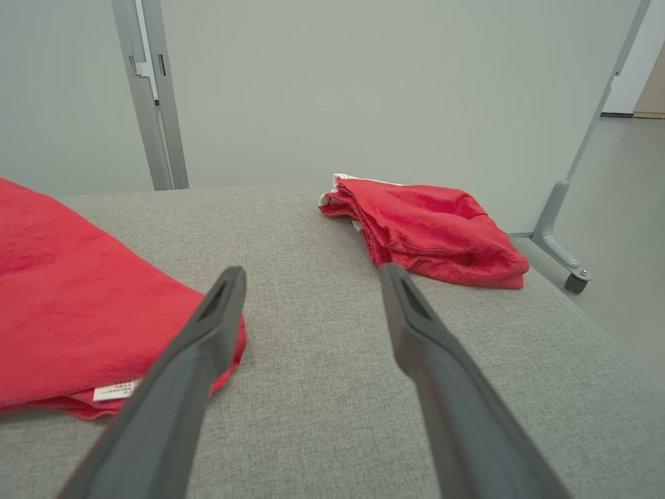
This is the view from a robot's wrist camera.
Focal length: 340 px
From the viewpoint of this photo, the slanted metal leg seen at [552, 211] is 95.3 centimetres away.
Point [291, 406] sits 20.1 centimetres from the camera.
Going straight from point [173, 169] to the slanted metal leg seen at [552, 211] covers 95.5 centimetres.
In this photo, of point [638, 190] and point [512, 333], the more distant one is point [638, 190].
Comparing point [173, 169] with point [424, 367], the nearer to the camera is point [424, 367].
Point [528, 56] lies at roughly 72.7 centimetres from the camera.
The estimated depth of point [366, 248] from the camera is 34.6 centimetres.
